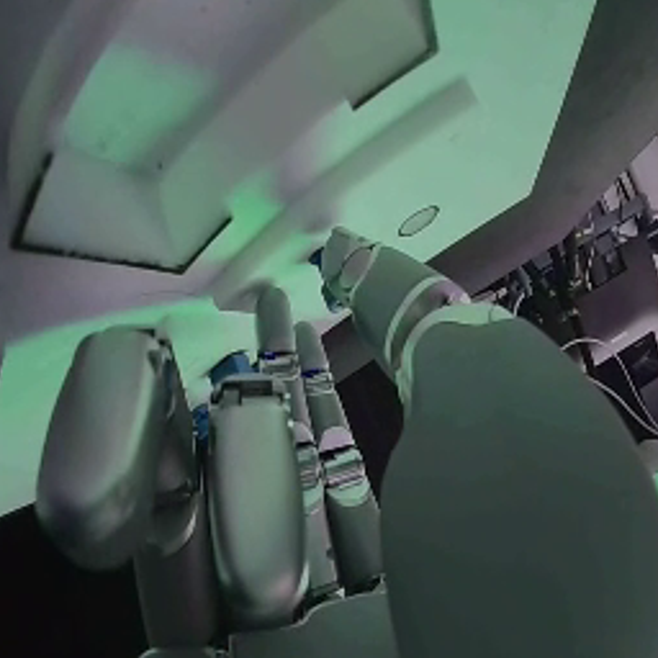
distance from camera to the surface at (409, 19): 0.05 meters
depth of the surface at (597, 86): 0.12 meters
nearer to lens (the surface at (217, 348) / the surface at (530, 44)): The surface at (530, 44)
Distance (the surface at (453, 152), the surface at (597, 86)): 0.09 meters
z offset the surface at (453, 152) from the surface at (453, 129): 0.02 meters
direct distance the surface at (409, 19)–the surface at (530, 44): 0.07 meters
